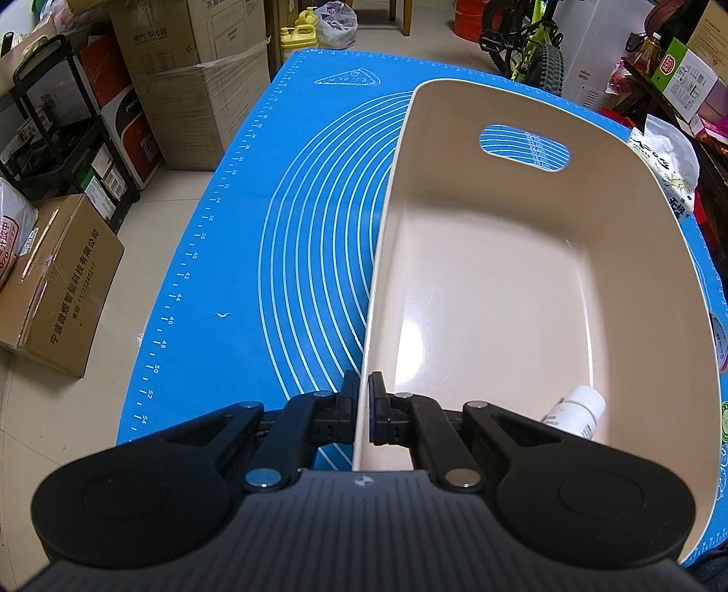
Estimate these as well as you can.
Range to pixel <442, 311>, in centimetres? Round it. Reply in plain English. From where the picture was taken, pixel <442, 311> is about 25 centimetres away.
